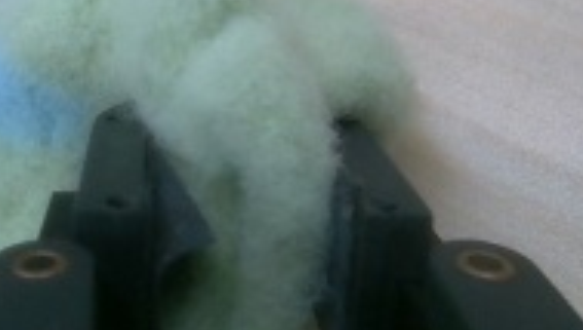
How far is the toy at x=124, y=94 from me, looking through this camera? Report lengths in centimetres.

9.0 cm

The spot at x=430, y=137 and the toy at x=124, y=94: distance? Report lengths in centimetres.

5.3 cm

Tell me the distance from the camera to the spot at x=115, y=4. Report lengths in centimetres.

9.0 cm

